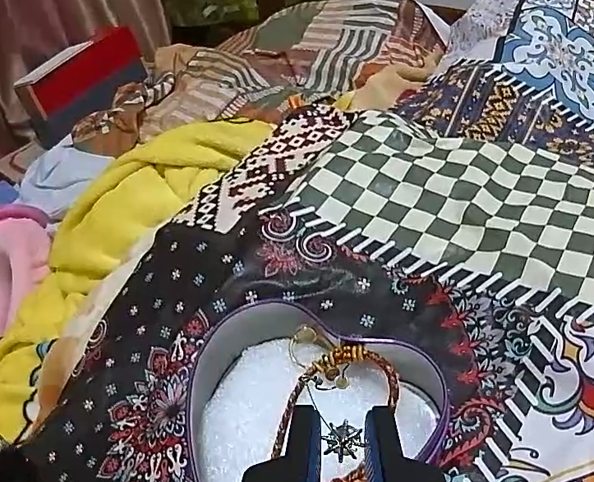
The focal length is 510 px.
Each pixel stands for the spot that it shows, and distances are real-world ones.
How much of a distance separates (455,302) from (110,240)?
300mm

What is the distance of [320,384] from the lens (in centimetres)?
19.3

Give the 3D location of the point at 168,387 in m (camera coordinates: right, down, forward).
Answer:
(-0.064, 0.071, 0.237)

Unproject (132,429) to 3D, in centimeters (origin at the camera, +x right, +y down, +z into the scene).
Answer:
(-8.4, 9.2, 23.4)

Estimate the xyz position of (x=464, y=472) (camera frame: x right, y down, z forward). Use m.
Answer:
(0.065, 0.090, 0.176)

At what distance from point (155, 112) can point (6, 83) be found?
3.322ft

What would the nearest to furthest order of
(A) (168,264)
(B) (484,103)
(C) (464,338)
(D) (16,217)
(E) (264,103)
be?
1. (C) (464,338)
2. (A) (168,264)
3. (B) (484,103)
4. (D) (16,217)
5. (E) (264,103)

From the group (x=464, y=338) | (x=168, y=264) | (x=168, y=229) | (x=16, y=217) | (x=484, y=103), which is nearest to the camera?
(x=464, y=338)

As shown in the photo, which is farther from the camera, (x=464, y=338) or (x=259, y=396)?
(x=464, y=338)

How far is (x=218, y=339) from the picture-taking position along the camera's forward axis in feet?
0.69

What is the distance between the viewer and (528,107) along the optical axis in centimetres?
43.7

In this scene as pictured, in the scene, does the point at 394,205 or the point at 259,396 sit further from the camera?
the point at 394,205

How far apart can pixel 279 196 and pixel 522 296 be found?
160mm

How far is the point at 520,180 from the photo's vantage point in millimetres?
276

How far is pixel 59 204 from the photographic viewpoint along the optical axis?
0.66 metres

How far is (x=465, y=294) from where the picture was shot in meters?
0.23

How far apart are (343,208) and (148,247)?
0.465 feet

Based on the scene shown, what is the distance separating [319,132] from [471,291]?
0.639 feet

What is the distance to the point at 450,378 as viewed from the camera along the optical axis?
0.21 meters

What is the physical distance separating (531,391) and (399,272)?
0.299 ft

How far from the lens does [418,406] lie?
172 mm

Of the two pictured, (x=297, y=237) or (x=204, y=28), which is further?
(x=204, y=28)

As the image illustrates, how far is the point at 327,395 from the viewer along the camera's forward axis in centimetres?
19.0
